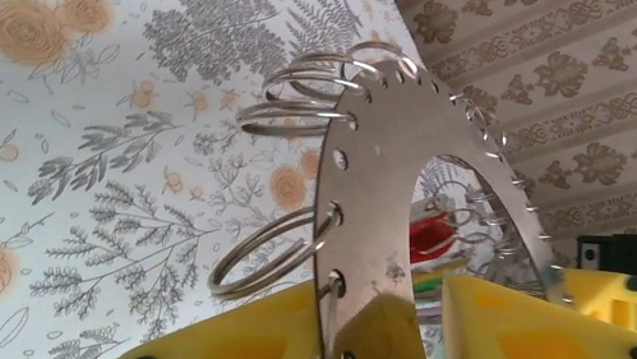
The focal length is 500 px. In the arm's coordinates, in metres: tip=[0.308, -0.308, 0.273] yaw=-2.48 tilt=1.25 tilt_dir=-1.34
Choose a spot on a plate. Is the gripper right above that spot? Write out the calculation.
Plate: pixel (379, 178)
Going straight down, the gripper lands at: (393, 297)
Error right in the image: about -0.004 m
Error up in the image: about 0.024 m
Image right, in the arm's axes = (cos(yaw), sin(yaw)) = (cos(-2.48), sin(-2.48)) = (-0.789, -0.614)
Image up, in the arm's axes = (-sin(yaw), cos(yaw)) = (0.614, -0.789)
Move = error right * image right + error up * image up = -0.004 * (-0.789, -0.614) + 0.024 * (0.614, -0.789) = (0.018, -0.016) m
Goal = tip + move = (0.308, -0.308) + (0.018, -0.016) = (0.326, -0.324) m
Length of the move = sqrt(0.018^2 + (-0.016)^2) = 0.024 m
Lined up (within 0.02 m)? 0.024 >= 0.02, so no
